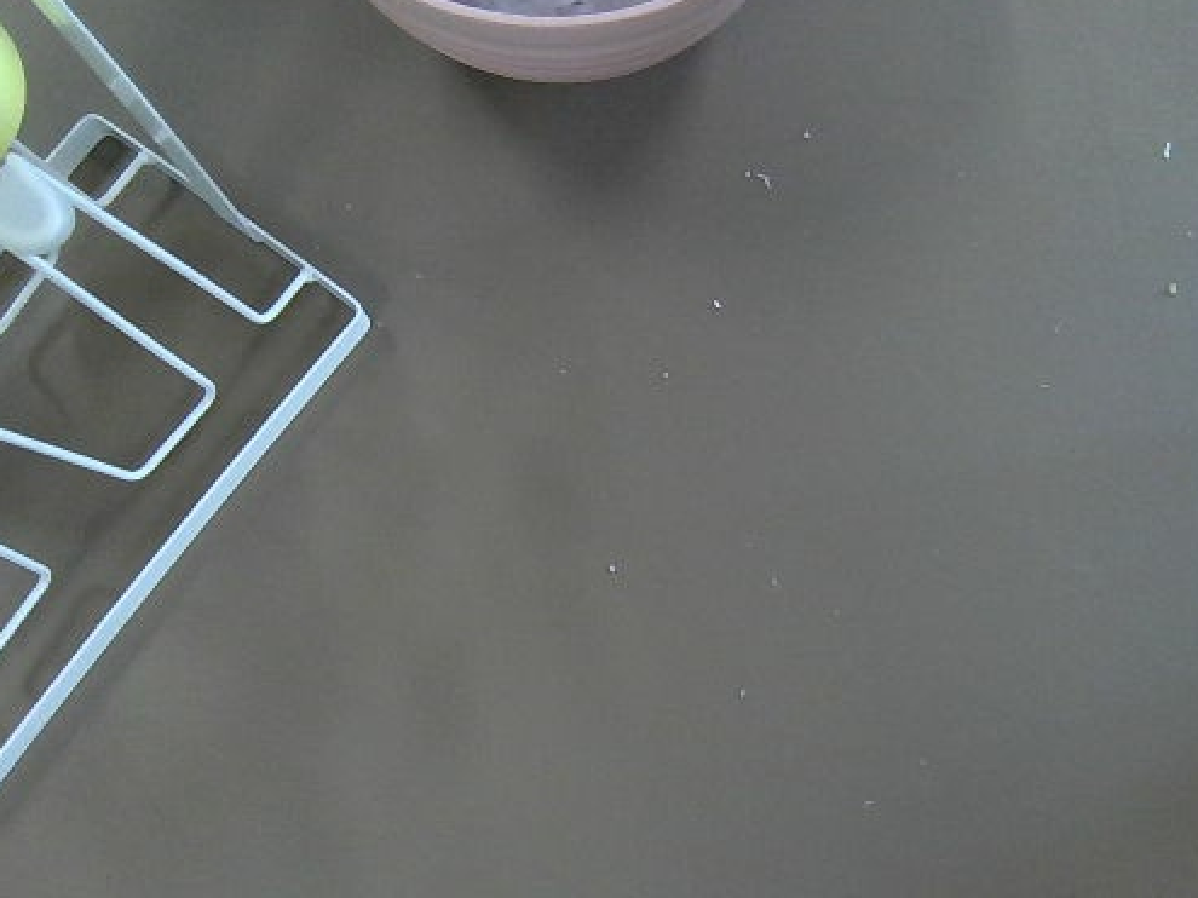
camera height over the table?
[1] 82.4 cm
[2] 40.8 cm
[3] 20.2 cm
2
